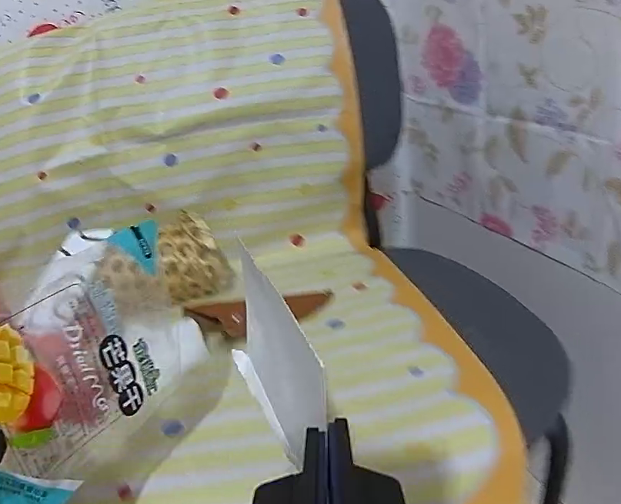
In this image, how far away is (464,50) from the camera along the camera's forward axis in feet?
2.191

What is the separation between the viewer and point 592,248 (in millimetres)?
539

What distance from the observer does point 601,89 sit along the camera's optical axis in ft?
1.534

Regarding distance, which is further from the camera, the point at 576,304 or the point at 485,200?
the point at 485,200

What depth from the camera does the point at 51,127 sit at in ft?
1.551

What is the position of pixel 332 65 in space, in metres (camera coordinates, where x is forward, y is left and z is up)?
(0.538, -0.025, 0.225)

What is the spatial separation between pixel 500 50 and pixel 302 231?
0.388 metres

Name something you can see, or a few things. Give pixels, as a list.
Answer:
- white card (281, 362)

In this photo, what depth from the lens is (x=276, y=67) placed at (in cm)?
53.0

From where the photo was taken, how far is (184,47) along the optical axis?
0.514 meters

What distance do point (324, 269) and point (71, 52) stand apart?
0.400 metres

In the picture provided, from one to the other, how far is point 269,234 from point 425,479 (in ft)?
1.275

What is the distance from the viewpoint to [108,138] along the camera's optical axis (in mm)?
496

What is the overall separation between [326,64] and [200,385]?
1.286 ft

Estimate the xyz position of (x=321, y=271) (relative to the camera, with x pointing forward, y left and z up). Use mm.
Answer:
(527, -12, -21)

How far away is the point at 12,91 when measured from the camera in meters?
0.457

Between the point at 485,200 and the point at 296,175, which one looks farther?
the point at 485,200
